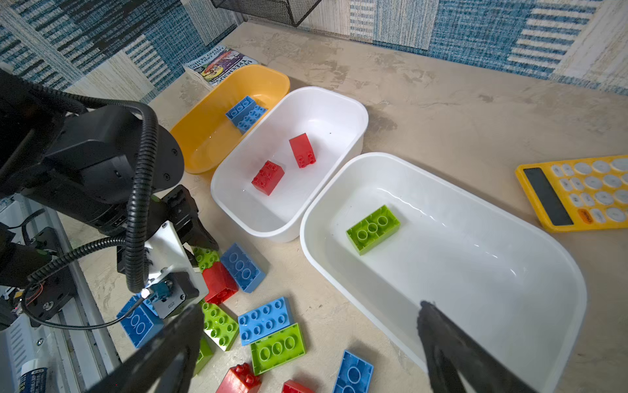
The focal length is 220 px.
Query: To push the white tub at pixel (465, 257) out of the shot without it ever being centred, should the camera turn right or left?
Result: left
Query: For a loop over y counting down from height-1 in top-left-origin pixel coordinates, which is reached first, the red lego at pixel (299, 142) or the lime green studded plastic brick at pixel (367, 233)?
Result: the lime green studded plastic brick
